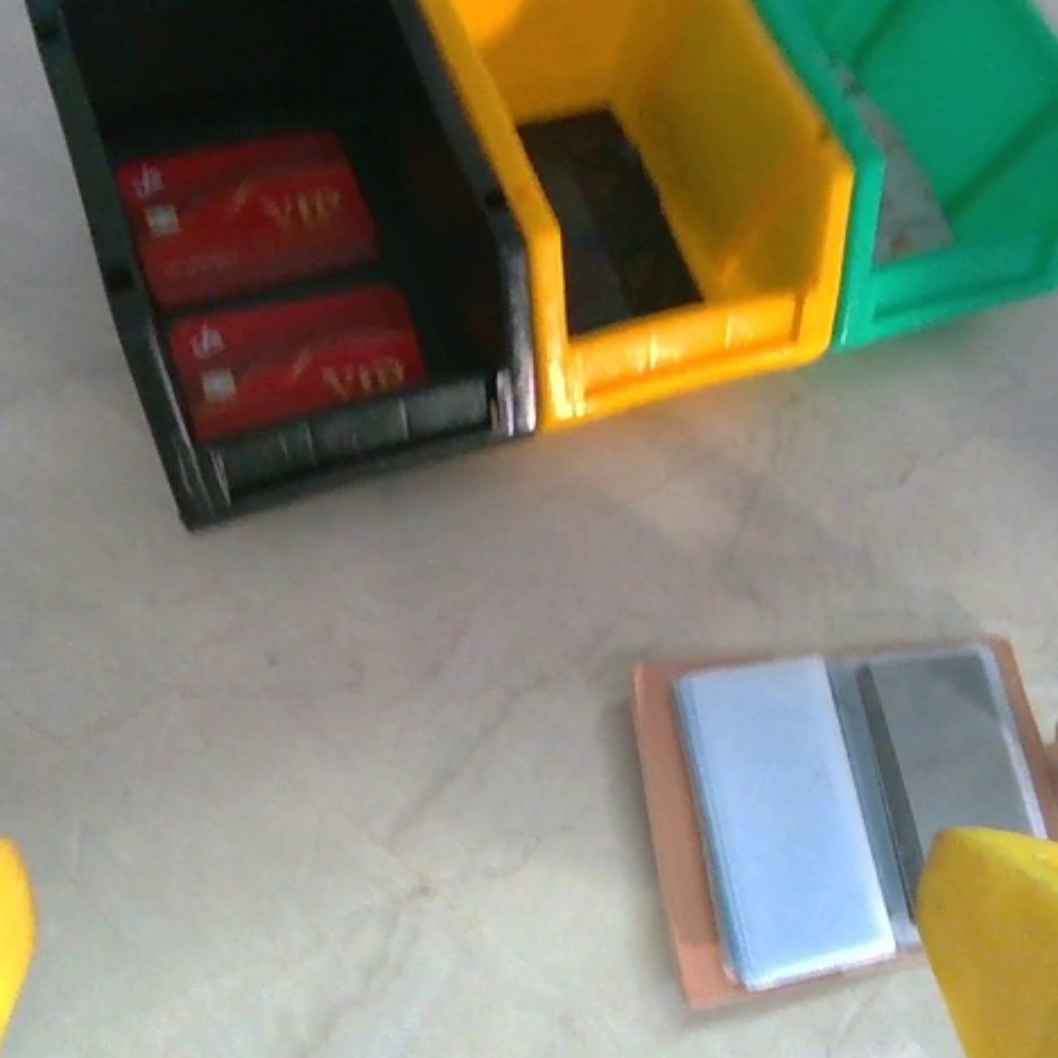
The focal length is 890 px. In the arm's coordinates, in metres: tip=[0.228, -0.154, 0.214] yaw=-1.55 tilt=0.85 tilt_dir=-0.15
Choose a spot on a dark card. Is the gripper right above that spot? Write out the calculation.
Dark card: at (604, 215)
Going straight down, the gripper lands at: (351, 893)
Gap right in the image ≈ 0.093 m
Gap up in the image ≈ 0.260 m
Image right, in the arm's axes = (cos(yaw), sin(yaw)) = (cos(-1.55), sin(-1.55)) = (0.021, -1.000)
Image up, in the arm's axes = (-sin(yaw), cos(yaw)) = (1.000, 0.021)
Move = gap right * image right + gap up * image up = 0.093 * (0.021, -1.000) + 0.260 * (1.000, 0.021) = (0.262, -0.088) m
Target = tip + move = (0.228, -0.154) + (0.262, -0.088) = (0.490, -0.242) m
Distance to move = sqrt(0.262^2 + (-0.088)^2) = 0.276 m
Lined up (within 0.02 m)? 0.276 >= 0.02, so no
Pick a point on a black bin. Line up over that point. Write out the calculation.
Black bin: at (333, 444)
Going straight down, the gripper lands at: (351, 893)
Gap right in the image ≈ -0.013 m
Gap up in the image ≈ 0.131 m
Image right, in the arm's axes = (cos(yaw), sin(yaw)) = (cos(-1.55), sin(-1.55)) = (0.021, -1.000)
Image up, in the arm's axes = (-sin(yaw), cos(yaw)) = (1.000, 0.021)
Move = gap right * image right + gap up * image up = -0.013 * (0.021, -1.000) + 0.131 * (1.000, 0.021) = (0.131, 0.016) m
Target = tip + move = (0.228, -0.154) + (0.131, 0.016) = (0.359, -0.138) m
Distance to move = sqrt(0.131^2 + 0.016^2) = 0.132 m
Lined up already (within 0.02 m)? 0.132 >= 0.02, so no
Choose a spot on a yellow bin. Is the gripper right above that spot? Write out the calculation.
Yellow bin: at (683, 362)
Going straight down, the gripper lands at: (351, 893)
Gap right in the image ≈ 0.108 m
Gap up in the image ≈ 0.174 m
Image right, in the arm's axes = (cos(yaw), sin(yaw)) = (cos(-1.55), sin(-1.55)) = (0.021, -1.000)
Image up, in the arm's axes = (-sin(yaw), cos(yaw)) = (1.000, 0.021)
Move = gap right * image right + gap up * image up = 0.108 * (0.021, -1.000) + 0.174 * (1.000, 0.021) = (0.176, -0.104) m
Target = tip + move = (0.228, -0.154) + (0.176, -0.104) = (0.404, -0.258) m
Distance to move = sqrt(0.176^2 + (-0.104)^2) = 0.204 m
Lined up (within 0.02 m)? 0.204 >= 0.02, so no
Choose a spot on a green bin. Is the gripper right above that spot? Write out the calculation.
Green bin: at (955, 159)
Going straight down, the gripper lands at: (351, 893)
Gap right in the image ≈ 0.248 m
Gap up in the image ≈ 0.294 m
Image right, in the arm's axes = (cos(yaw), sin(yaw)) = (cos(-1.55), sin(-1.55)) = (0.021, -1.000)
Image up, in the arm's axes = (-sin(yaw), cos(yaw)) = (1.000, 0.021)
Move = gap right * image right + gap up * image up = 0.248 * (0.021, -1.000) + 0.294 * (1.000, 0.021) = (0.299, -0.242) m
Target = tip + move = (0.228, -0.154) + (0.299, -0.242) = (0.527, -0.396) m
Distance to move = sqrt(0.299^2 + (-0.242)^2) = 0.385 m
Lined up (within 0.02 m)? 0.385 >= 0.02, so no
